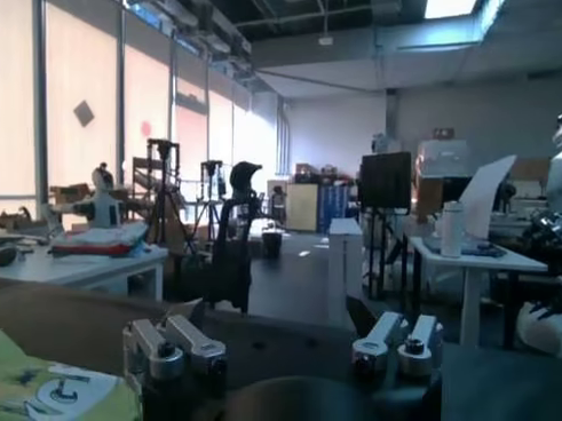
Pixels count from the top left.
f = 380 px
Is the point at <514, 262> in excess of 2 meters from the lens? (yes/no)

no

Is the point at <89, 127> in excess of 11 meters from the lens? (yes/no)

no

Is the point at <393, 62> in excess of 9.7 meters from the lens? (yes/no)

no

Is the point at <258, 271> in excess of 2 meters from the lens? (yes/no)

yes

